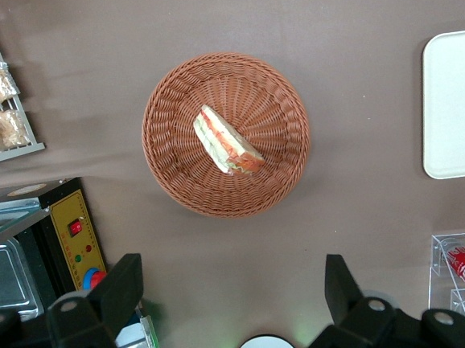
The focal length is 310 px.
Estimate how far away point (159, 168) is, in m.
0.562
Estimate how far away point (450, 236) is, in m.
0.633
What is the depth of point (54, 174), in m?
0.624
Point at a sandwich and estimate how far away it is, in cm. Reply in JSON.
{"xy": [228, 141], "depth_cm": 49.0}
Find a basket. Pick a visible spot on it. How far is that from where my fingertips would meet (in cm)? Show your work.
Where the fingertips would meet: at (236, 259), depth ≈ 16.3 cm
Basket: at (174, 164), depth ≈ 59.1 cm
Forward = object depth − fingertip depth = 59.1 − 16.3 = 42.8 cm
Right of the fingertips ≈ -15.0 cm
Down from the fingertips ≈ -4.3 cm
Straight-line distance = √(forward² + right² + down²) = √(42.8² + (-15.0)² + (-4.3)²) = 45.6 cm
